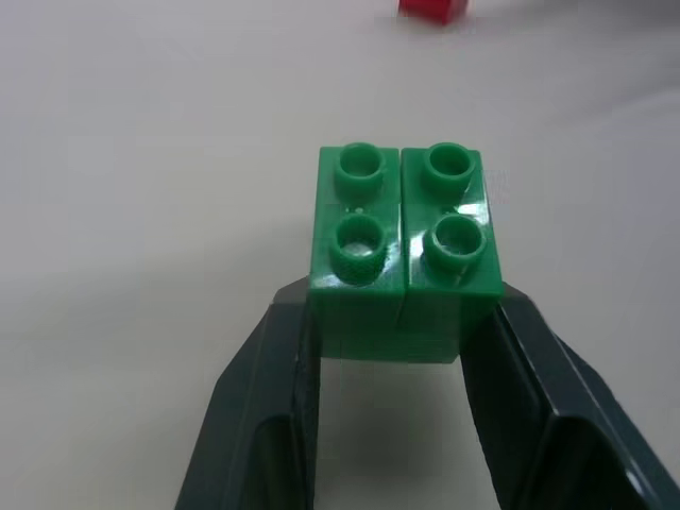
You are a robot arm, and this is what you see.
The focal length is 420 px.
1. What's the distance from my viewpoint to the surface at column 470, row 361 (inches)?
3.3 inches
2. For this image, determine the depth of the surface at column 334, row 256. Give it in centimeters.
7.2 centimeters
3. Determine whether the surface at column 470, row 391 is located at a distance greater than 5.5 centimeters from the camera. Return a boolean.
true
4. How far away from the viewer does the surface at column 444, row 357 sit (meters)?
0.088 meters
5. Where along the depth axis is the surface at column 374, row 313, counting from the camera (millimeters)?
79 millimeters
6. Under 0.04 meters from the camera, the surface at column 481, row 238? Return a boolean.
false
